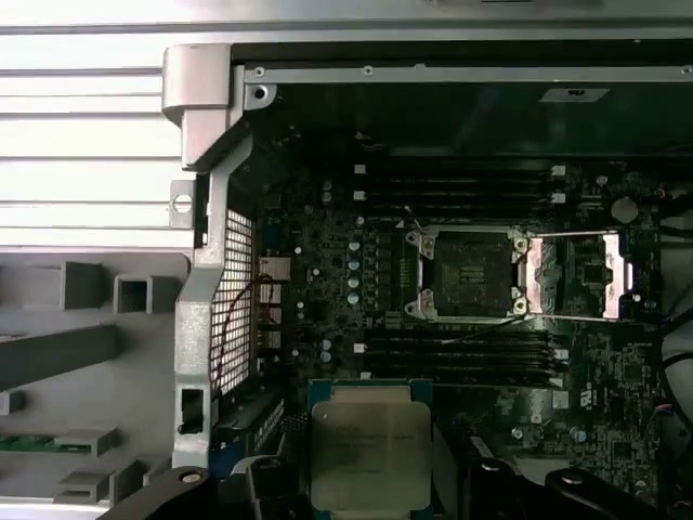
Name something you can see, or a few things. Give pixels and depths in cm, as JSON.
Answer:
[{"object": "cpu", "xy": [370, 441], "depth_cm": 15.0}]

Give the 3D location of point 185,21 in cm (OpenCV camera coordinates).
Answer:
(-14.1, -21.6, 37.8)

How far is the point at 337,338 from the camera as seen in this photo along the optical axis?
0.34m

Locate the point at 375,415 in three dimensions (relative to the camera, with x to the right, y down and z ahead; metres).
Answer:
(0.011, 0.053, 0.150)

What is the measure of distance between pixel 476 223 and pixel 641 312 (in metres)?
0.14

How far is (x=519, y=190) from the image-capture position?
33.0cm

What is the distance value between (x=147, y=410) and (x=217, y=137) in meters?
0.27

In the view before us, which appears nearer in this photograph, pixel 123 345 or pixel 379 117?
pixel 379 117

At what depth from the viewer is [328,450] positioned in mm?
150

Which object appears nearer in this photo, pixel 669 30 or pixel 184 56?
pixel 184 56

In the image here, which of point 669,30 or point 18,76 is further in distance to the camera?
point 18,76

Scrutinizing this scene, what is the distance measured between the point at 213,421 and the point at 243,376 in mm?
95

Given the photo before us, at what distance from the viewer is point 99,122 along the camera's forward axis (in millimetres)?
379

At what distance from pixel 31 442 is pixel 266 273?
245mm

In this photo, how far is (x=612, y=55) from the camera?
185 mm

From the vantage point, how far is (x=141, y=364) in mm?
361

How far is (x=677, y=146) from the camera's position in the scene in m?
0.30

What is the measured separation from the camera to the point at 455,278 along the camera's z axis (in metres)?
0.33
